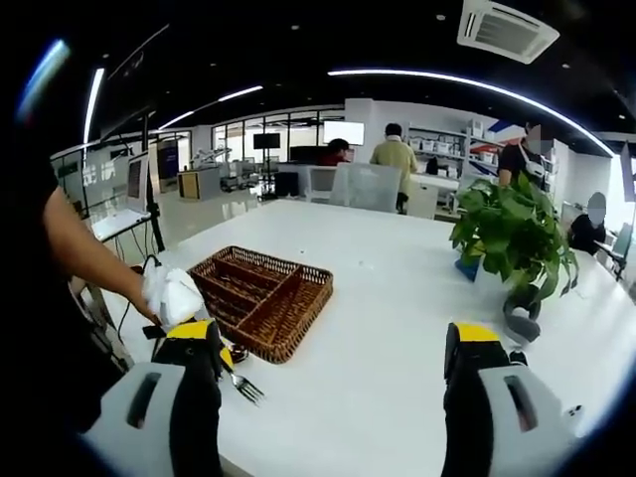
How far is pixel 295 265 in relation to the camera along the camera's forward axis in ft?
1.770

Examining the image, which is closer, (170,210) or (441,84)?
(441,84)

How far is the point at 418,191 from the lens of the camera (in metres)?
2.660

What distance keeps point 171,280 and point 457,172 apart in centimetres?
554.5

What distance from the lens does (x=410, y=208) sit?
2.765 m

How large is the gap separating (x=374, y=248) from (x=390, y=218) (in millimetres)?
432

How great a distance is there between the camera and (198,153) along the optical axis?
4.785 meters

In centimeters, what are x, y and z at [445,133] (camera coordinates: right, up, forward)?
(274.5, 231.6, 402.8)

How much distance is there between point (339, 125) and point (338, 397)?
127.62 inches

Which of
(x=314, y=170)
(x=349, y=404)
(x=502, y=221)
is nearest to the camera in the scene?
(x=349, y=404)

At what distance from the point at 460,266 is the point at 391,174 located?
2.690 ft

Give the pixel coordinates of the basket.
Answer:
(260, 303)

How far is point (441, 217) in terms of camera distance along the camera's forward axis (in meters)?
2.802

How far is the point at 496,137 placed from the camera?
3.377 m

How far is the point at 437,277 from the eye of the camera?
57.7cm

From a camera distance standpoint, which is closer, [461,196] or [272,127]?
[461,196]

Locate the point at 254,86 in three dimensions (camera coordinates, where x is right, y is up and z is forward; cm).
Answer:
(-164.8, 319.6, 362.1)

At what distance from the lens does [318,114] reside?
525.4 cm
